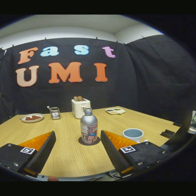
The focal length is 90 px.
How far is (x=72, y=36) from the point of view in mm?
820

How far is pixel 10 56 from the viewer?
55.5 cm

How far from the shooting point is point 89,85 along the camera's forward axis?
92.7 centimetres

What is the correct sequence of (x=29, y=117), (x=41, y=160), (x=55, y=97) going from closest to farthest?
(x=41, y=160), (x=29, y=117), (x=55, y=97)

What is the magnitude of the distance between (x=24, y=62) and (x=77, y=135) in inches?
39.10

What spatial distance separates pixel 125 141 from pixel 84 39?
3.820 feet

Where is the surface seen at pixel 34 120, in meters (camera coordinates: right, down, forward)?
(-0.445, 0.188, 0.506)

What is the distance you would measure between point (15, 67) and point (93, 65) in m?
0.91

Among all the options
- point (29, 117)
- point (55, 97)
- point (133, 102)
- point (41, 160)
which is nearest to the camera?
point (41, 160)

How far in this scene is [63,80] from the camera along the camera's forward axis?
0.83 metres

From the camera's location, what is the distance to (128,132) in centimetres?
30.5

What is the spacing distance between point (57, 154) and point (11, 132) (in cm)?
35.6

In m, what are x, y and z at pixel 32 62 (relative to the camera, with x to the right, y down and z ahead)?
(-0.659, -0.463, 0.692)

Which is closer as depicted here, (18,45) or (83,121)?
(83,121)

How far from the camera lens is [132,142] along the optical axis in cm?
10.4

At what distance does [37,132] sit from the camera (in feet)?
1.22

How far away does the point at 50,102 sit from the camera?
81.8 cm

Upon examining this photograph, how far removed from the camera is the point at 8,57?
548mm

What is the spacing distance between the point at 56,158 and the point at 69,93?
0.74m

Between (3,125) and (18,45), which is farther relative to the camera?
(18,45)

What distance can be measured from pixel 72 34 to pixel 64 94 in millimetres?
882

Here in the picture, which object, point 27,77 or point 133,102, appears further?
point 133,102

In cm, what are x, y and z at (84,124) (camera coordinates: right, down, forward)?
(-4.5, 11.3, 31.1)
